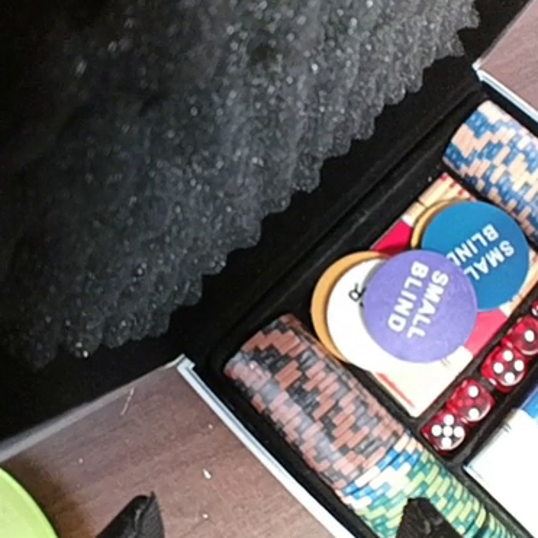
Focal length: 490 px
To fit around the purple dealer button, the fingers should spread 4.6 cm.
